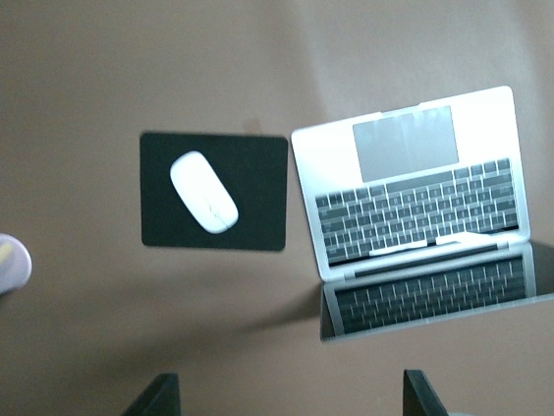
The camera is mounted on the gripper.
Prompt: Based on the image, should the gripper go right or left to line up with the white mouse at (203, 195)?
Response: left

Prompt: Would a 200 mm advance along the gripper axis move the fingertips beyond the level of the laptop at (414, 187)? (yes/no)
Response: no

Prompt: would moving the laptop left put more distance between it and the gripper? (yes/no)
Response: no

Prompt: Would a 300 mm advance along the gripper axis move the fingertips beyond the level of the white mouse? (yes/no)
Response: no

